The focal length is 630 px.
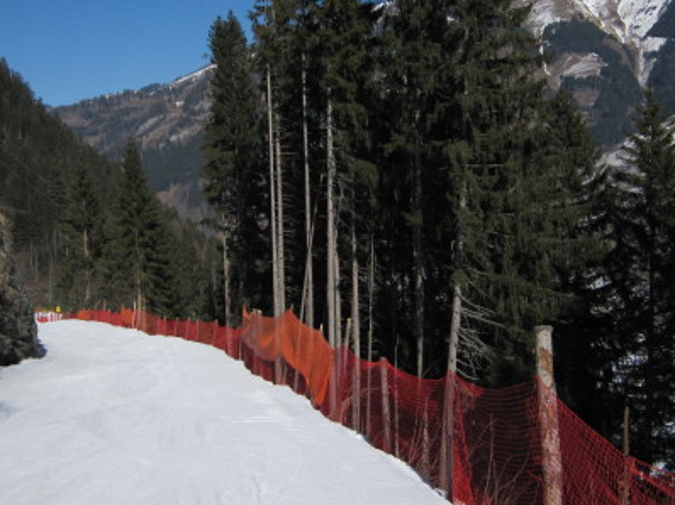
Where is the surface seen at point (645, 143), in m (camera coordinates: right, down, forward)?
(8.62, -3.06, 17.33)

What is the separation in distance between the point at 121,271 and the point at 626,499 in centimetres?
4385

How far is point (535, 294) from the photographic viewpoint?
1583 centimetres

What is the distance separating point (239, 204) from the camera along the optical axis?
3316 cm

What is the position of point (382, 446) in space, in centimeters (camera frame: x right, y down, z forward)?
(72, 306, 1015)

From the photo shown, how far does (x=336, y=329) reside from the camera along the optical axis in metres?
20.3

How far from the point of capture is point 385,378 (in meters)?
9.31

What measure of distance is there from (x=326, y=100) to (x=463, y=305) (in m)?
7.48

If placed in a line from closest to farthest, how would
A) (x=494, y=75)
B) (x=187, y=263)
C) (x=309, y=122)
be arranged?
1. (x=494, y=75)
2. (x=309, y=122)
3. (x=187, y=263)

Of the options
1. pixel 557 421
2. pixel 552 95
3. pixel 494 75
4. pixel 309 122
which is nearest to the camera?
pixel 557 421

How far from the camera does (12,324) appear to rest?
1552 cm

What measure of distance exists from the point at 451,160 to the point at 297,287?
17915 millimetres

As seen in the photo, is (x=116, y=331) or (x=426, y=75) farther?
(x=116, y=331)

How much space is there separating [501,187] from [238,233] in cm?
1927

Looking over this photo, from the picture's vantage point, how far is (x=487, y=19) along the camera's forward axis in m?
15.2

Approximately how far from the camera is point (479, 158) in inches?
616

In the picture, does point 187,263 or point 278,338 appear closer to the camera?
point 278,338

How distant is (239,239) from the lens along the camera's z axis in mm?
33320

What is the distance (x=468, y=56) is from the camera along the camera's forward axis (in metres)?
15.2

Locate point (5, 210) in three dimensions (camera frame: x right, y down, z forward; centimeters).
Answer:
(-1090, -139, 2109)

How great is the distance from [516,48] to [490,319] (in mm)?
7231

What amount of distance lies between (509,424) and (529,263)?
8.48 m

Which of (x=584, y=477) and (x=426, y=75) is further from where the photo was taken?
(x=426, y=75)
